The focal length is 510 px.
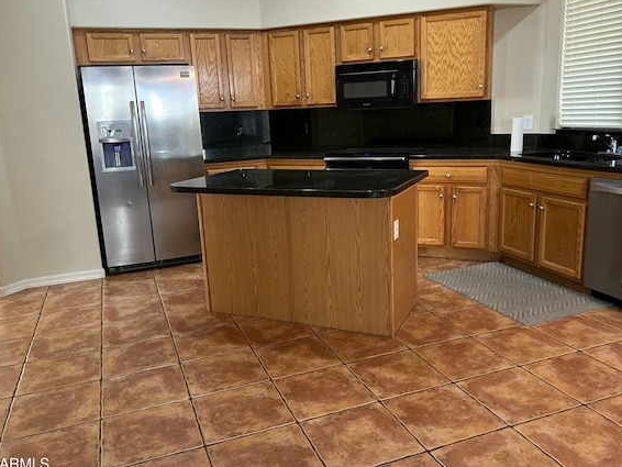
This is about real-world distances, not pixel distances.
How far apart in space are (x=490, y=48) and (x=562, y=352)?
8.60 ft

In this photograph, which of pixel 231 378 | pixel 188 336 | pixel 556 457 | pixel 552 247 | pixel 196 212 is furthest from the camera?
pixel 196 212

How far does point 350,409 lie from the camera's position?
2213 mm

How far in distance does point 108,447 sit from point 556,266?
301 cm

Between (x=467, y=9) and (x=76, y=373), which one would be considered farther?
(x=467, y=9)

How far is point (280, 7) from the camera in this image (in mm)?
4697

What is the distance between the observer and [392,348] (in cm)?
276

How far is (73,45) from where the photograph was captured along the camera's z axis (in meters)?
4.16

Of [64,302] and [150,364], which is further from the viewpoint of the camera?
[64,302]

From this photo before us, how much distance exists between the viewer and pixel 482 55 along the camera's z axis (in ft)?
13.7

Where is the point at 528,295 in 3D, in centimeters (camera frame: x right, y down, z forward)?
(149, 42, 348)

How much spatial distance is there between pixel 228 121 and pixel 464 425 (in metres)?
3.99

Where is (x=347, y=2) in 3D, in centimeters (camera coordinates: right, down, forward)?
(32, -203, 443)

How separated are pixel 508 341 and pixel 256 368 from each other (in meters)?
1.38

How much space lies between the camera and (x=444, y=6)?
13.6 ft

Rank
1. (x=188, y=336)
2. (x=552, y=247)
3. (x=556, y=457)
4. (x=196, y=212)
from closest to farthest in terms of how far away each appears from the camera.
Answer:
1. (x=556, y=457)
2. (x=188, y=336)
3. (x=552, y=247)
4. (x=196, y=212)

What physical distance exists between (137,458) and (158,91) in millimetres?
3028

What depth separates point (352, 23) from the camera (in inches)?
178

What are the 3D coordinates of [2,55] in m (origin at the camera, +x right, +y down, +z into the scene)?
(-2.25, -1.30, 3.69)

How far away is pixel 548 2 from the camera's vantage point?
409 centimetres

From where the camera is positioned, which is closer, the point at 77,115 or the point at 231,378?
the point at 231,378

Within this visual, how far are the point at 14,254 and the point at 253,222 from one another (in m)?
2.16

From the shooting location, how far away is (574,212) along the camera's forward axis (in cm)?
335
